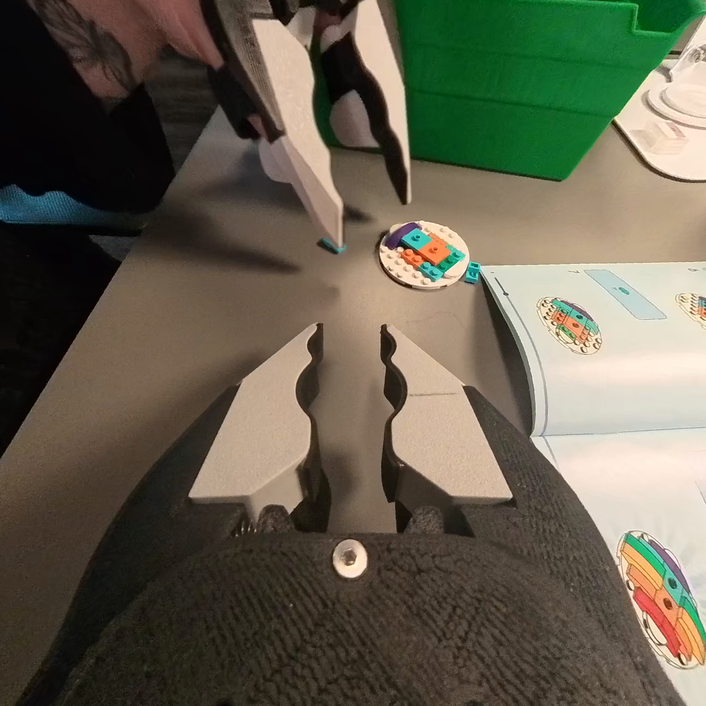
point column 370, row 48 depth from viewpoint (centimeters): 15.8
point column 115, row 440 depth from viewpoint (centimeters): 15.6
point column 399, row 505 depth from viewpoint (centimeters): 14.0
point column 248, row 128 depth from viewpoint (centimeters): 16.2
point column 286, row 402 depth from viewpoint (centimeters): 8.8
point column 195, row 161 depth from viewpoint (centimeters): 26.9
